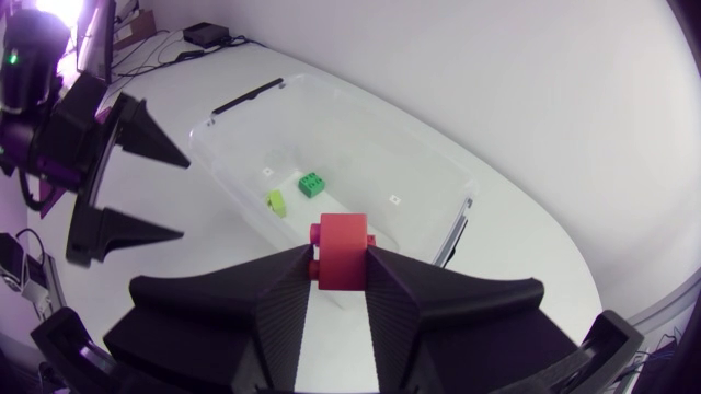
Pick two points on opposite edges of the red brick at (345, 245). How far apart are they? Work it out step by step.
True size ≈ 3.2 cm
Endpoints: (345, 213), (345, 290)
Apparent size = 290 - 213 = 77 px
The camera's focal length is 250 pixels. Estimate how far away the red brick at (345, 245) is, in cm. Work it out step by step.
Depth = focal length × true size / apparent size = 250 × 3.2 / 77 = 10.4 cm
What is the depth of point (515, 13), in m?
0.300
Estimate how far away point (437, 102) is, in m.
0.553
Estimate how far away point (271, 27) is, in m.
0.708
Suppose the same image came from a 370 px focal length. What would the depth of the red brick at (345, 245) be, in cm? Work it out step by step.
Depth = focal length × true size / apparent size = 370 × 3.2 / 77 = 15.4 cm
